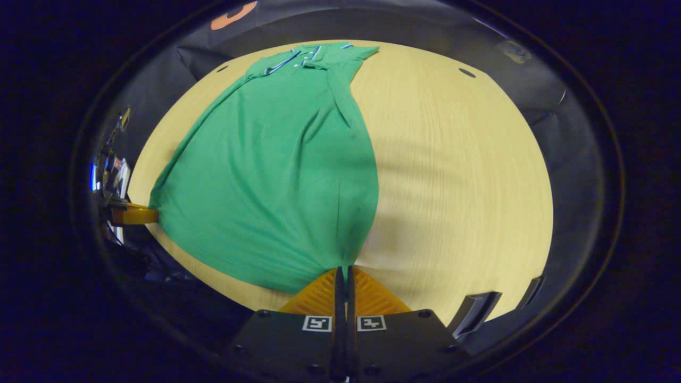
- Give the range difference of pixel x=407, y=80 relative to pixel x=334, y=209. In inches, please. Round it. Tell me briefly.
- Close to 2 inches.
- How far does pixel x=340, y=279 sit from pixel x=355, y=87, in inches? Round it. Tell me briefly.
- They're about 11 inches apart.
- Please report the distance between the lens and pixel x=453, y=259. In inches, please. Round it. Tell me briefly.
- Around 5 inches.
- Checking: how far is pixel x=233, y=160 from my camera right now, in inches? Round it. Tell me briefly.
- Pixel x=233, y=160 sits about 7 inches away.
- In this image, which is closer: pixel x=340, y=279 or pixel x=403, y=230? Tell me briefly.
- Going with pixel x=340, y=279.
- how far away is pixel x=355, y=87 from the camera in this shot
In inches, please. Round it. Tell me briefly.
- About 8 inches.
